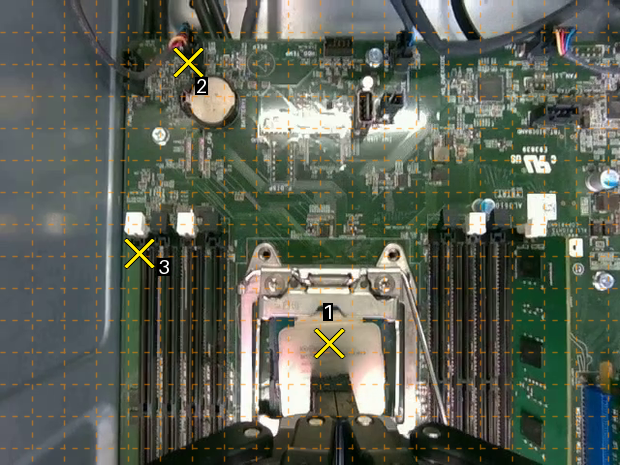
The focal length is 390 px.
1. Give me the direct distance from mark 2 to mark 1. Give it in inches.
5.3
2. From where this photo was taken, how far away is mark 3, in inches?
6.5
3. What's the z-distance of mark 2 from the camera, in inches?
6.5
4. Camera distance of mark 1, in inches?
6.2
